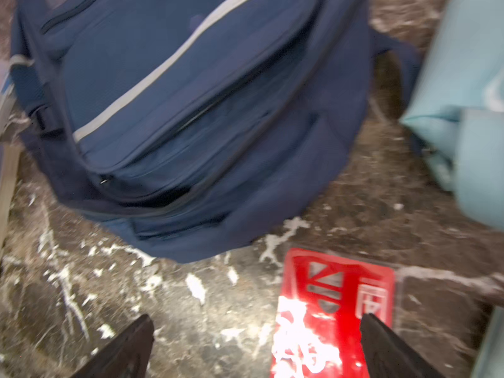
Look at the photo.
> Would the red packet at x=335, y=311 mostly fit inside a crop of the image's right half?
Yes
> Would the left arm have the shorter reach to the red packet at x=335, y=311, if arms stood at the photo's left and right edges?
No
